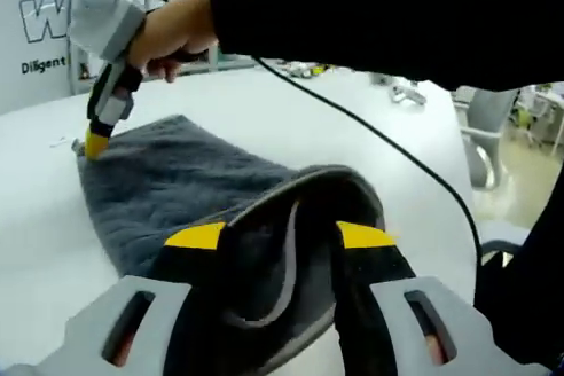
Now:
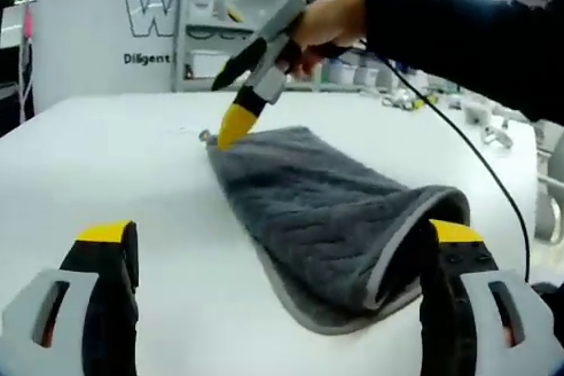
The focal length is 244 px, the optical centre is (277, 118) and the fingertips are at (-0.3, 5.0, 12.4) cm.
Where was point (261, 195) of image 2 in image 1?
[116, 214]
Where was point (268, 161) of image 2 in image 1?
[130, 164]
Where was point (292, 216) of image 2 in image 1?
[145, 240]
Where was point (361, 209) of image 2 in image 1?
[226, 218]
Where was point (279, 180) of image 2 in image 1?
[138, 189]
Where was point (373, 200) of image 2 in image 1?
[246, 202]
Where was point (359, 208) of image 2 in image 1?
[223, 217]
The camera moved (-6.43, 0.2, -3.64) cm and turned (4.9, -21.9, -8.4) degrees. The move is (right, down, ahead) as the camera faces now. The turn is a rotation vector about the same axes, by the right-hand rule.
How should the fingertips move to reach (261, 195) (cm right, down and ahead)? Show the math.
In image 1: (116, 214)
Lens distortion: too large to triangulate
Depth by eye ≈ 23.4 cm
Right of the camera ≈ -1.5 cm
Down from the camera ≈ 7.6 cm
From the fingertips = (right, down, depth) - fingertips = (-1.5, 7.6, 23.4) - (-0.3, 5.0, 12.4) = (-1.2, 2.6, 11.0) cm
Is that point where the fingertips would close? no
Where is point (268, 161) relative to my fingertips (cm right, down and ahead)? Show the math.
In image 1: (130, 164)
Lens distortion: too large to triangulate
Depth by eye ≈ 31.1 cm
Right of the camera = (x - centre x) * depth / focal length = (268 - 277) * 31.1 / 244 = -1.1 cm
Down from the camera = (y - centre y) * depth / focal length = (161 - 118) * 31.1 / 244 = 5.5 cm
From the fingertips = (right, down, depth) - fingertips = (-1.1, 5.5, 31.1) - (-0.3, 5.0, 12.4) = (-0.8, 0.5, 18.7) cm
Is that point where the fingertips would close? no
